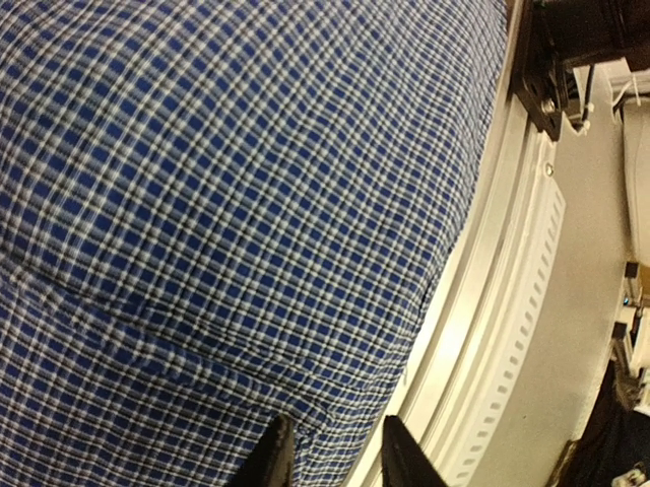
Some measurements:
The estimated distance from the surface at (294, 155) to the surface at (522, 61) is 19cm.
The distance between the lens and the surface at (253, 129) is 10cm.
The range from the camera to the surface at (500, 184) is 18cm.
